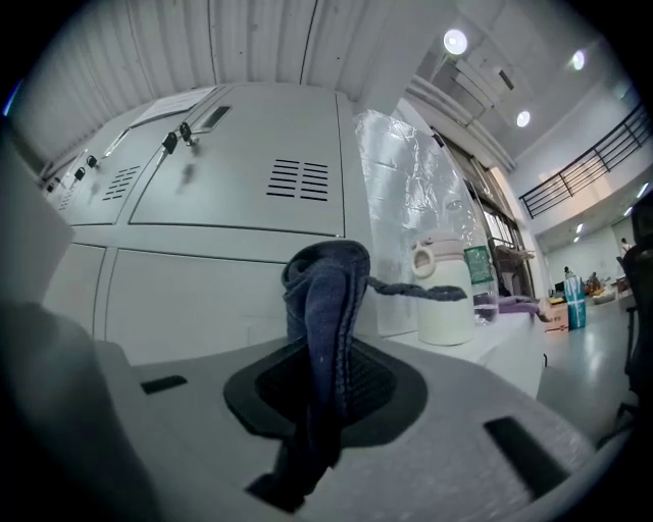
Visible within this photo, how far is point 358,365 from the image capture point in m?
0.07

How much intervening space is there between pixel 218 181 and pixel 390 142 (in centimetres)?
43.6

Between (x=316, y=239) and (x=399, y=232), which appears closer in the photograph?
(x=316, y=239)

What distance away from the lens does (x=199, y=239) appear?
121 millimetres

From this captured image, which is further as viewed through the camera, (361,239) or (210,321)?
(361,239)

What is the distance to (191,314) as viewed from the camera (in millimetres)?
101

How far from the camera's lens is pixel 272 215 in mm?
146

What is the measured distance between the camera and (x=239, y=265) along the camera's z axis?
124 millimetres

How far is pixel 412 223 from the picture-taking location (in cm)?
26.6

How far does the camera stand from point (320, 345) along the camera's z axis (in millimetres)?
81

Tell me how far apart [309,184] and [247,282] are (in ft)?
0.41

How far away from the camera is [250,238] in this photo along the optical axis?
0.440 feet

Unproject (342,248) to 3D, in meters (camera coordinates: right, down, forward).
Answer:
(0.010, -0.006, 0.109)

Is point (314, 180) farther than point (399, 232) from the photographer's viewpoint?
No

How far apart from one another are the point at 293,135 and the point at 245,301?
0.23 metres

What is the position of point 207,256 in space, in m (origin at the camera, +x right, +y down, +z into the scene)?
(-0.109, 0.000, 0.119)

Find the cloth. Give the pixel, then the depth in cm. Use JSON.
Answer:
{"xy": [330, 305], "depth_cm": 8.6}

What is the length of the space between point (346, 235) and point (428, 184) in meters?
0.33
